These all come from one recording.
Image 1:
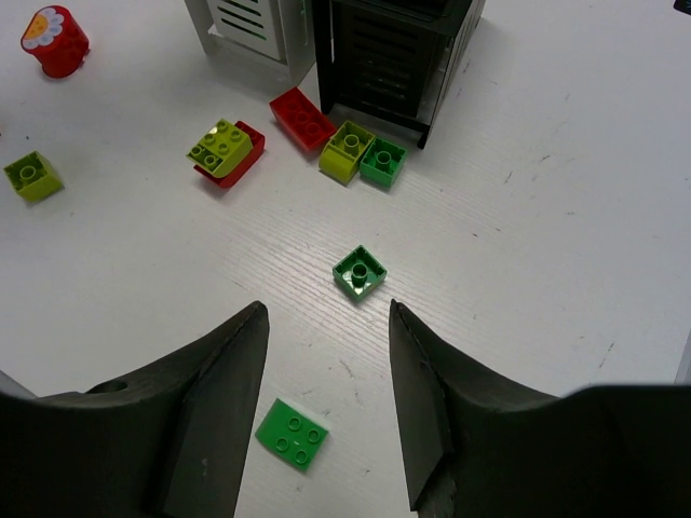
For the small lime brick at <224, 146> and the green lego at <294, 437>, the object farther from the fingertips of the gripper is the small lime brick.
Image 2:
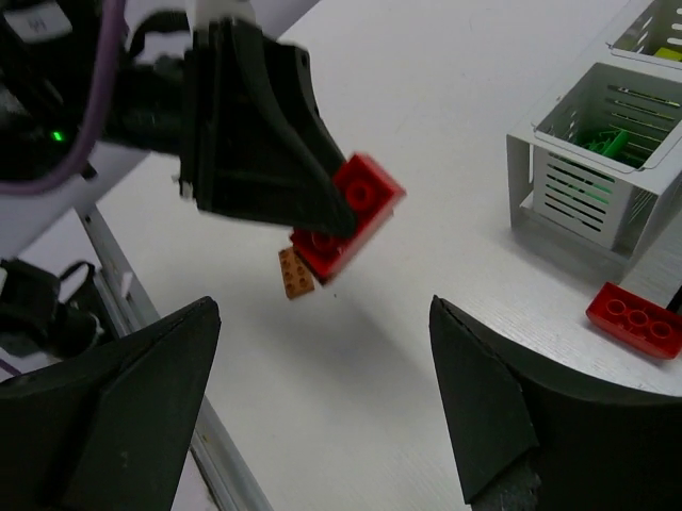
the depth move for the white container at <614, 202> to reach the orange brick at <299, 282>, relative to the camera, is farther
